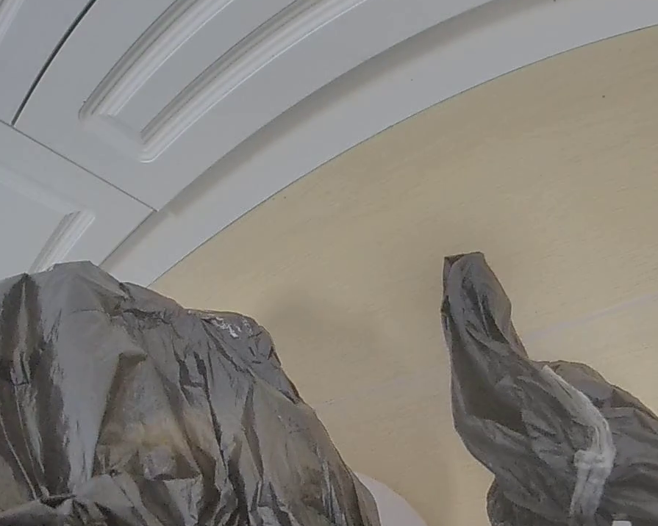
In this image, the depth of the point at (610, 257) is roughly 206 millimetres.
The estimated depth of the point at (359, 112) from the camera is 374 millimetres.
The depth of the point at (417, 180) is 337 millimetres.
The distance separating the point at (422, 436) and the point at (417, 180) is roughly 218 millimetres.
